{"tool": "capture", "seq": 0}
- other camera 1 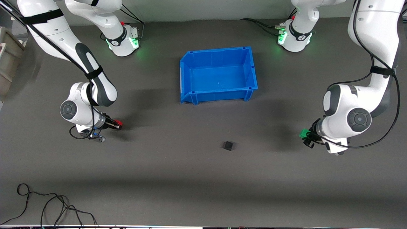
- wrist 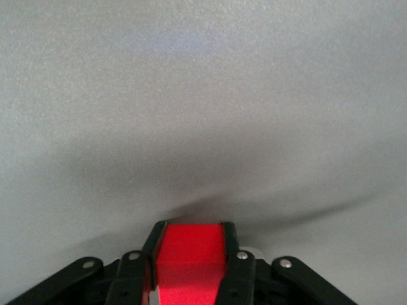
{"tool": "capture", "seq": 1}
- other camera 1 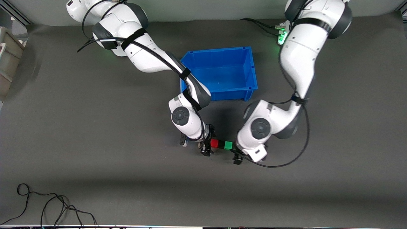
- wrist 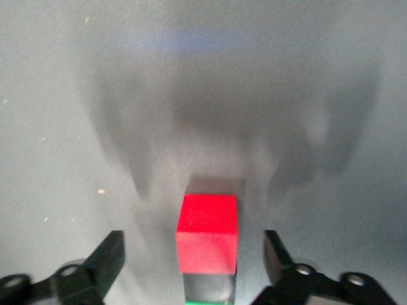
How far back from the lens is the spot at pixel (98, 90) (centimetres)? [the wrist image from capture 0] 13.1 centimeters.
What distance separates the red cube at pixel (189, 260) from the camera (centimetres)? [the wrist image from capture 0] 11.9 centimeters.
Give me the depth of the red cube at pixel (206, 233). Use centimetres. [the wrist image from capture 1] 14.0 centimeters.
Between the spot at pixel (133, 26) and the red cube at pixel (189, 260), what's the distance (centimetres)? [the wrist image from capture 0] 12.0 centimeters.
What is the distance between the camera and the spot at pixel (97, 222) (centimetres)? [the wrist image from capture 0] 15.2 centimeters.
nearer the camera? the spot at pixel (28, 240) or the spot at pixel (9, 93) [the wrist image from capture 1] The spot at pixel (9, 93).
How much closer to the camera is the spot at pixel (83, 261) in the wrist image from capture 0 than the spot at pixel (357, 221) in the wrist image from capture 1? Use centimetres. 6.0 centimeters.
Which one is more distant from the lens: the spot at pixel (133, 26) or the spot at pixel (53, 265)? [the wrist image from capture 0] The spot at pixel (53, 265).
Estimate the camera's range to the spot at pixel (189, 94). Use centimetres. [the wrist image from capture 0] 13.2 centimeters.
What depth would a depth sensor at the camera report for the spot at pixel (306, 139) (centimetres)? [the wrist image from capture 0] 13.8 centimeters.
